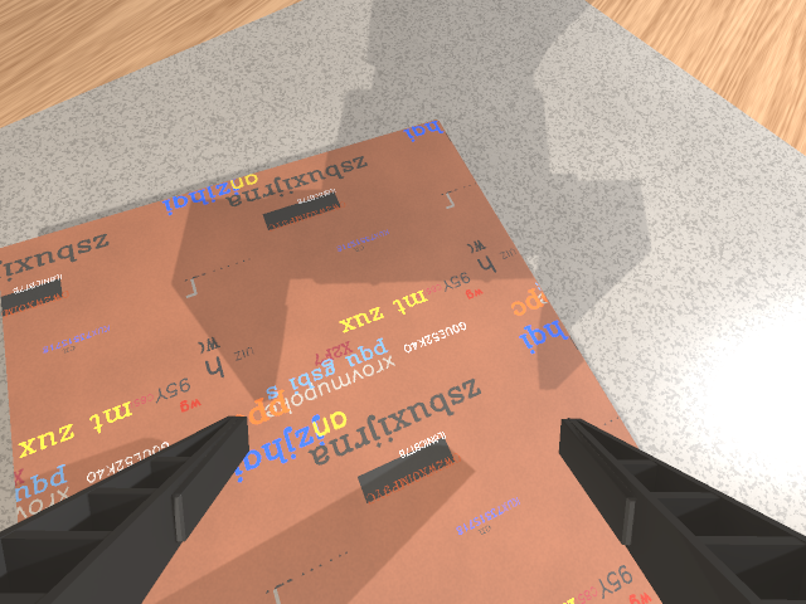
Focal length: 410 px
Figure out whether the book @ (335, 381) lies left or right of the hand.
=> left
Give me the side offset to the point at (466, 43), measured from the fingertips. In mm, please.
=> 32 mm to the right
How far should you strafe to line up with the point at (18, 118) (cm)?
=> 16.9 cm to the left
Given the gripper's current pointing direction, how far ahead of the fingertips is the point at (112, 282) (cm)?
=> 3.7 cm
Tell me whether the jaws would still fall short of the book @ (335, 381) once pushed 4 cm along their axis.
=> no
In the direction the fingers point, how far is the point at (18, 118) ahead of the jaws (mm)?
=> 90 mm
